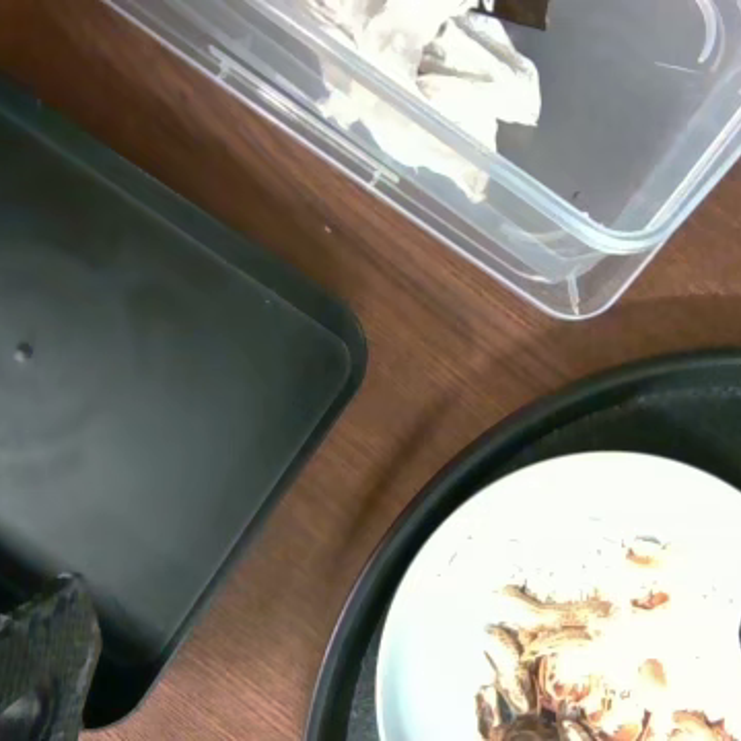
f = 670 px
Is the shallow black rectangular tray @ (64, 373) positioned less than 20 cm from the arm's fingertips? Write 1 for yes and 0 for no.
0
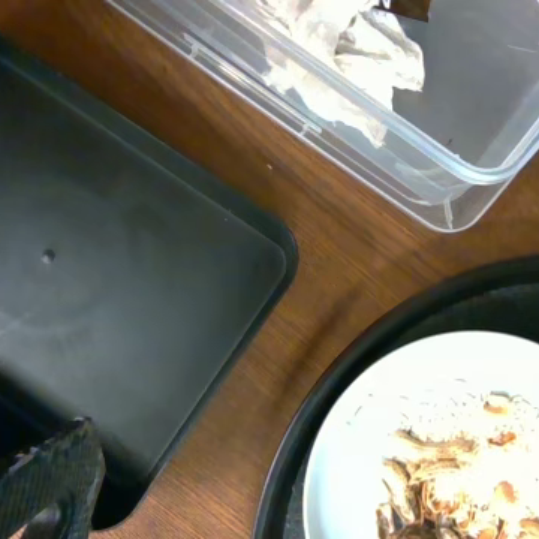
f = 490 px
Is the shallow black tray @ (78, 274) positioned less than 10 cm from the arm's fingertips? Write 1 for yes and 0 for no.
0
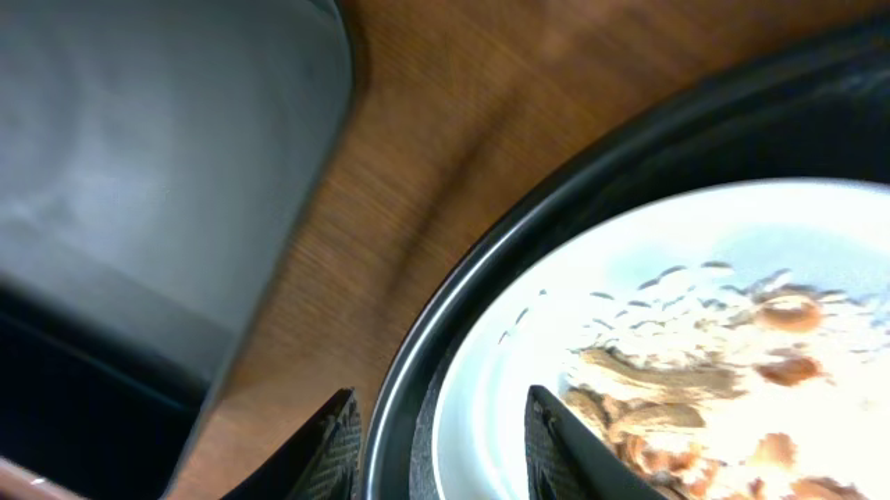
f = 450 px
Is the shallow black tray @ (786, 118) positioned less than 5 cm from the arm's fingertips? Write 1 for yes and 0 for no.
0
